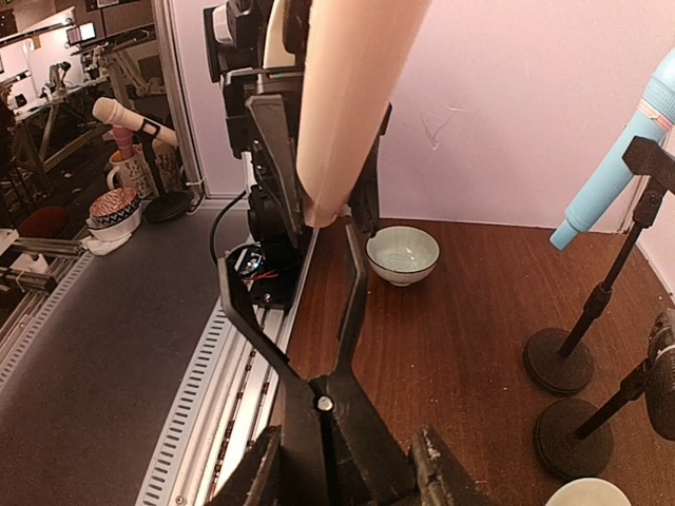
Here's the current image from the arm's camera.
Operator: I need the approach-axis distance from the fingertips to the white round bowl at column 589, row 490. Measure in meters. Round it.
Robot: 0.06
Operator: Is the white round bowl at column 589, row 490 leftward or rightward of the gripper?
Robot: right
